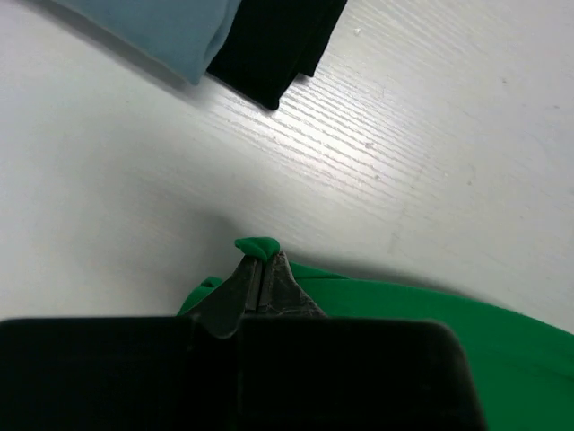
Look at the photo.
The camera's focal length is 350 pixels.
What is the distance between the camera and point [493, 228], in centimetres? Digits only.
22.0
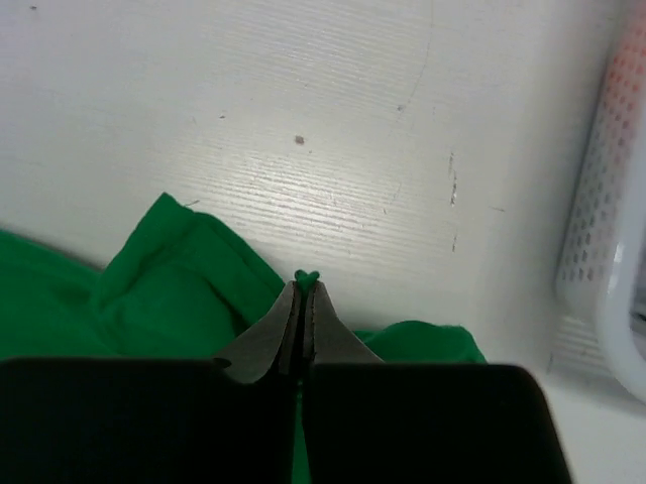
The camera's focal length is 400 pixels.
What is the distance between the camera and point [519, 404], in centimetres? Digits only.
3.2
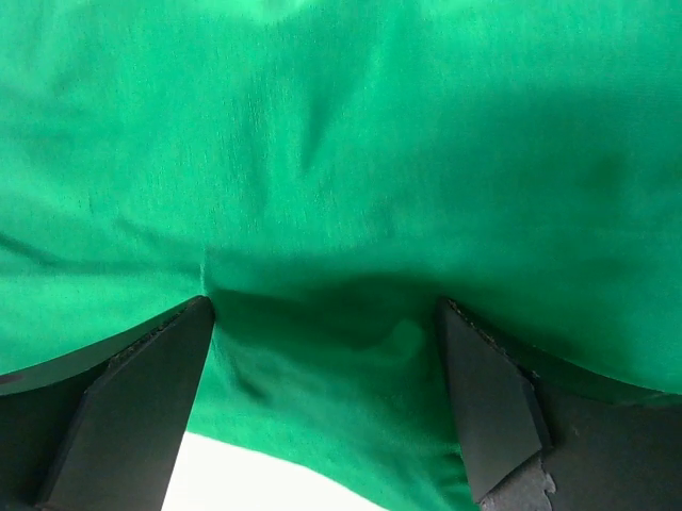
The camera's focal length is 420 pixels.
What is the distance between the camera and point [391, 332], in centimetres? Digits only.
15.0
